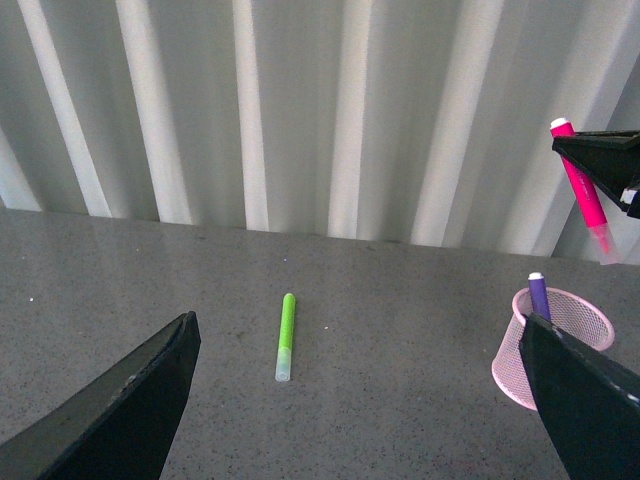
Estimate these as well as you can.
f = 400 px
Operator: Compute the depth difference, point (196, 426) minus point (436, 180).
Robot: -25.1 cm
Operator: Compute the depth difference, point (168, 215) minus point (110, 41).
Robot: 12.6 cm
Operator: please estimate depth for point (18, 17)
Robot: 55.9 cm
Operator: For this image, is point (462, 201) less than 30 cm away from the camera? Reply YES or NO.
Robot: NO
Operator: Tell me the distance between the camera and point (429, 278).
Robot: 60.4 cm
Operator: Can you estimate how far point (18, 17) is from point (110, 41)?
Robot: 12.1 cm
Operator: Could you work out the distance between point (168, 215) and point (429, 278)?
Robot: 45.8 cm
